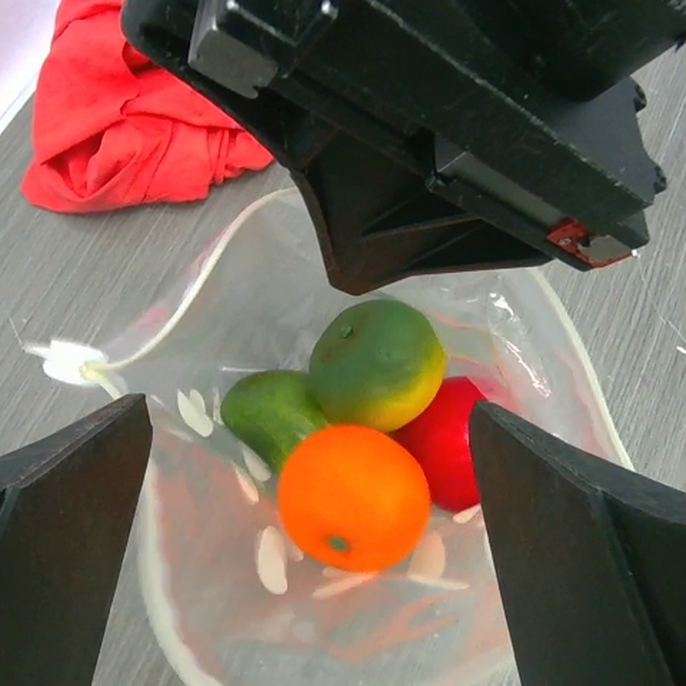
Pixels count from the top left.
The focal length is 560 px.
**Give me the width of the orange fruit near (352, 489), please. In m, please. Round it. Return JSON.**
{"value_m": 0.07}

**Need the closer of the green fruit near (269, 410) and the orange fruit near (352, 489) to the camera. Return JSON.**
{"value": "orange fruit"}

